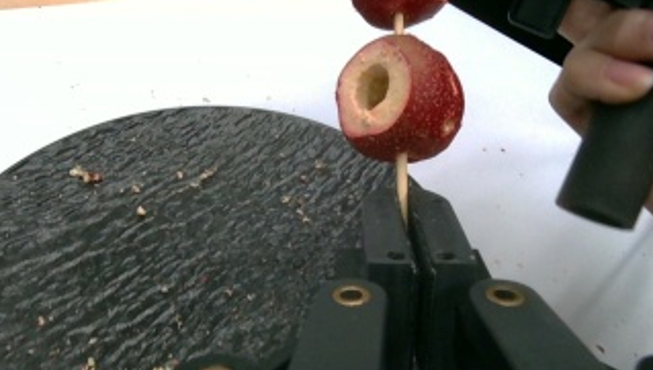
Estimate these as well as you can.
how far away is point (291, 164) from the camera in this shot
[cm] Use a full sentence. Seen from the camera, point (291, 164) lies at a depth of 24.5cm.
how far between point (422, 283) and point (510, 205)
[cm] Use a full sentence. The distance of point (422, 283) from point (510, 205) is about 21.3cm.
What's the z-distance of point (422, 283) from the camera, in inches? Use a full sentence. The camera sees point (422, 283) at a depth of 3.1in.
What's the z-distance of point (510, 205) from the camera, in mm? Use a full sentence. In camera coordinates, point (510, 205) has a depth of 269mm.
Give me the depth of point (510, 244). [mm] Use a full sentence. From where the picture was taken, point (510, 244) is about 244mm away.
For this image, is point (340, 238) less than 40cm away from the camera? Yes.
